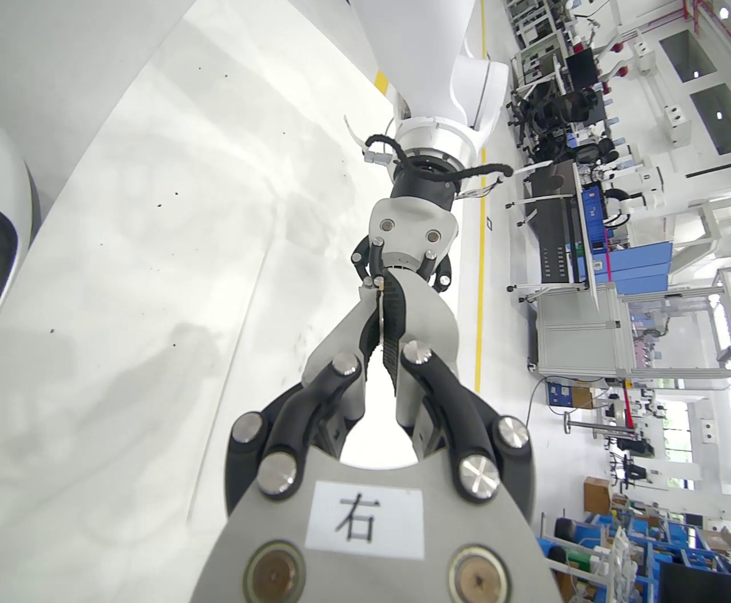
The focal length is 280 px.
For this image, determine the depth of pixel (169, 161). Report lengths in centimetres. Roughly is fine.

That's 26 cm.

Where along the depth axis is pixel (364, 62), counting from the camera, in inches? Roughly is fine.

Its depth is about 60 in.

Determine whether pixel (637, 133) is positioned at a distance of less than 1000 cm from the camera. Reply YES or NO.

YES.

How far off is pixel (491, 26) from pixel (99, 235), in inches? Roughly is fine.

approx 215 in

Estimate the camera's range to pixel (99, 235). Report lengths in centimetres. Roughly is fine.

22 cm or so.

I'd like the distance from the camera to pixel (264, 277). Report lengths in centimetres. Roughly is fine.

31 cm or so.

